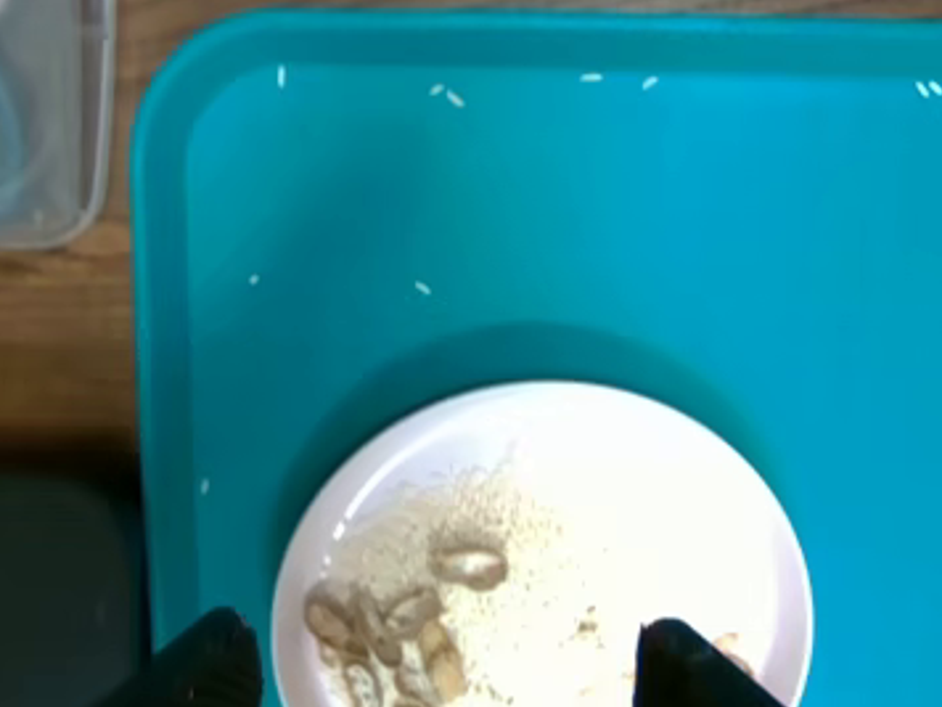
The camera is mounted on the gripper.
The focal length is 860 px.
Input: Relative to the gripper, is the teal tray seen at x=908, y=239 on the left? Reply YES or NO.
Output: NO.
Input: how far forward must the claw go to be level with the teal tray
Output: 0.207 m.
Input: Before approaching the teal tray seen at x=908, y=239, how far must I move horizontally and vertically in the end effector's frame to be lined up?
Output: Right 0.157 m / down 0.023 m.
